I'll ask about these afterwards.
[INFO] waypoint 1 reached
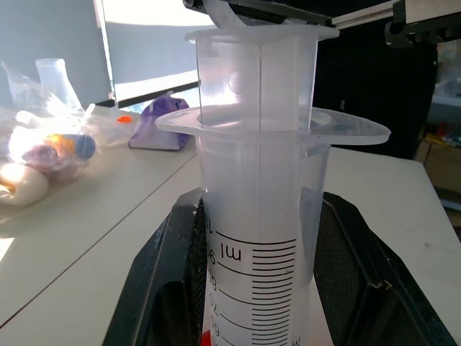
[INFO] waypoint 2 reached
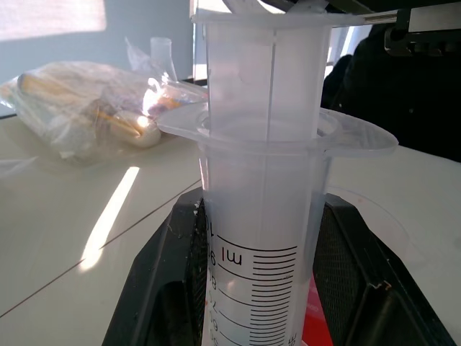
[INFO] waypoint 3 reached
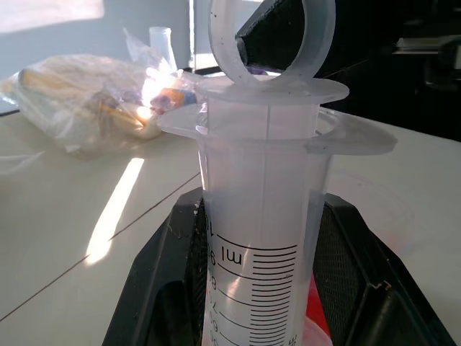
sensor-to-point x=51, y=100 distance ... 44.7cm.
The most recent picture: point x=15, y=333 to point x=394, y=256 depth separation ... 15.0cm.
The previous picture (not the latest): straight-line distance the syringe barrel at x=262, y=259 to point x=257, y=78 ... 4.7cm.
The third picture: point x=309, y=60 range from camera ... 8.1cm.
